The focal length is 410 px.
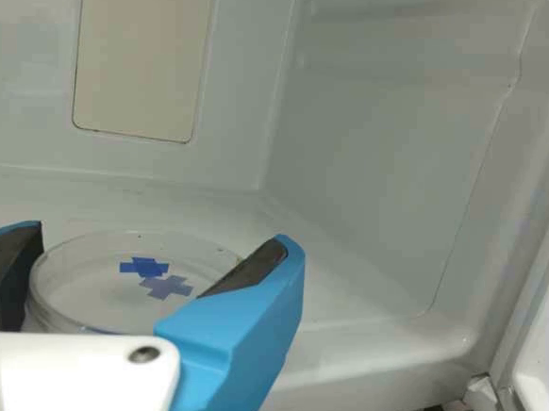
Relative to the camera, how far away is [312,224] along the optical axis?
0.353 metres

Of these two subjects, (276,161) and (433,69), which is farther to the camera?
(276,161)

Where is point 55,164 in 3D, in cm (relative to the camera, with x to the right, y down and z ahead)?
(-18.0, -3.4, 34.3)

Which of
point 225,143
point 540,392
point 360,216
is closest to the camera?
point 540,392

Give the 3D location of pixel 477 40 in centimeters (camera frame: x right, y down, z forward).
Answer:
(11.3, -9.2, 23.0)

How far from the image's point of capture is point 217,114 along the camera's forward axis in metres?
0.392

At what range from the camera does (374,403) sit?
194 mm

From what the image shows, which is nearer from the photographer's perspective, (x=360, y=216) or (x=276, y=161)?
(x=360, y=216)

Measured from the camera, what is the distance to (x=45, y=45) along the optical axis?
31.6 cm

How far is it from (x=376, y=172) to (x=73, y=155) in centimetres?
24.7

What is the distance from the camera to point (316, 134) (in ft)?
1.173

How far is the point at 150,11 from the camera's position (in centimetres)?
33.7

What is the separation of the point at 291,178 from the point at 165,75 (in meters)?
0.144

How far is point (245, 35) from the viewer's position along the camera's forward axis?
0.376m

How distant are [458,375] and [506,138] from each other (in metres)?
0.125

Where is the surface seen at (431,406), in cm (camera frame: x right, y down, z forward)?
(8.3, 10.6, 21.8)

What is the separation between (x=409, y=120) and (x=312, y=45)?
5.54 inches

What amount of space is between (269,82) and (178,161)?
118 millimetres

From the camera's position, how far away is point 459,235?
0.753 feet

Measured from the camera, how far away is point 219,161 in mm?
407

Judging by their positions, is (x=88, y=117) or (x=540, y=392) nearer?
(x=540, y=392)

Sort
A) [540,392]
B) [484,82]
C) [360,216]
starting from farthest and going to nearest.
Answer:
[360,216]
[484,82]
[540,392]

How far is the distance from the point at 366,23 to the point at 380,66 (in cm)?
4.0
